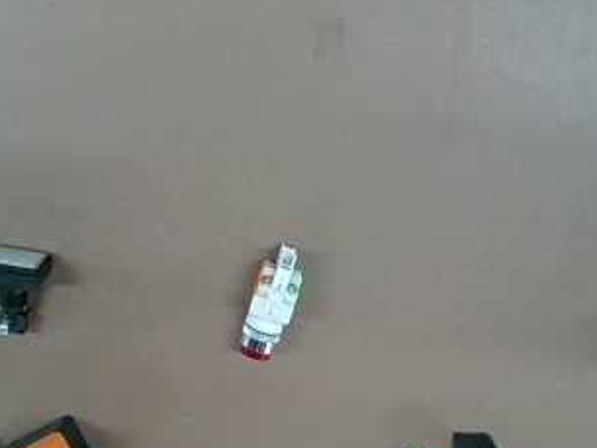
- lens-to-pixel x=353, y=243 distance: 0.572 m.
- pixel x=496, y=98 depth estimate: 0.556 m.
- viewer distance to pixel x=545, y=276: 0.583 m.
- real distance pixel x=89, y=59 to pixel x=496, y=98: 0.298 m.
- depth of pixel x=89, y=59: 0.538 m.
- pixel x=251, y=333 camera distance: 0.549 m.
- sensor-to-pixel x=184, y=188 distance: 0.558 m.
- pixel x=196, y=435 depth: 0.595 m.
